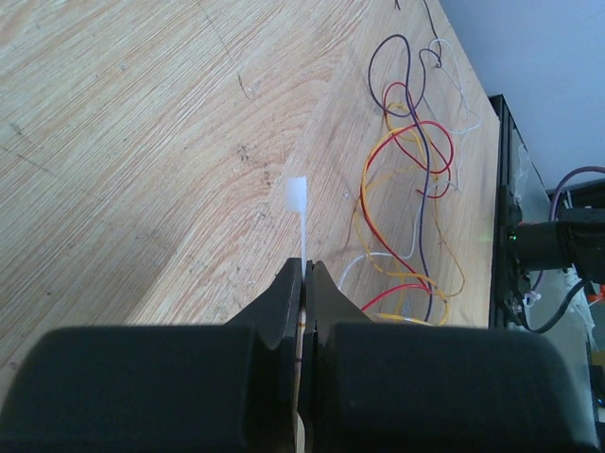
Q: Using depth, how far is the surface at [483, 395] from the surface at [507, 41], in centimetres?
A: My estimate is 71.9 cm.
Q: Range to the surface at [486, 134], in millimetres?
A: It's roughly 554 mm from the lens.
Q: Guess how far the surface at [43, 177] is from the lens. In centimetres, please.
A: Its depth is about 13.7 cm.
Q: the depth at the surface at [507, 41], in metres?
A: Around 0.593 m.
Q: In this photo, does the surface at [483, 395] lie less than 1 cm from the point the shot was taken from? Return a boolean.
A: false
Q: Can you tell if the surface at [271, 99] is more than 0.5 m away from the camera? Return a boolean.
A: false
